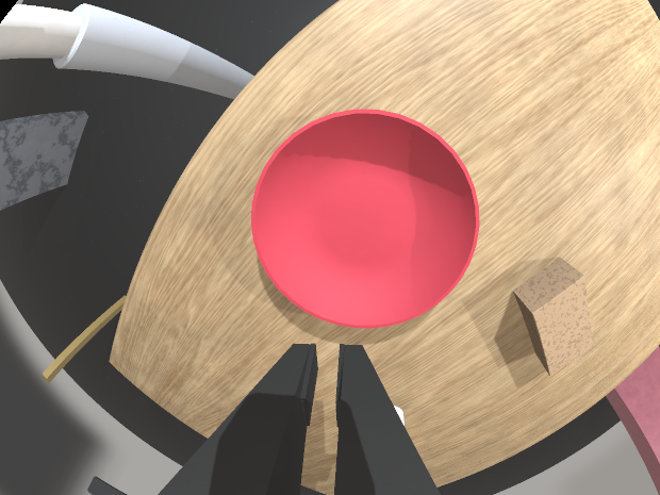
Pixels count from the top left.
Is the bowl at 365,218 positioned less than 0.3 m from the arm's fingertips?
yes
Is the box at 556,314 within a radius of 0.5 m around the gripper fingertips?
yes
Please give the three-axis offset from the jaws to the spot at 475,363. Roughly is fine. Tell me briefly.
Shift 0.15 m right, 0.13 m down and 0.13 m forward.
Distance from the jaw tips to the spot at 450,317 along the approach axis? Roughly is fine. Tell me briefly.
It's 0.13 m.
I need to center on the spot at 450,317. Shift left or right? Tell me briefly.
The answer is right.
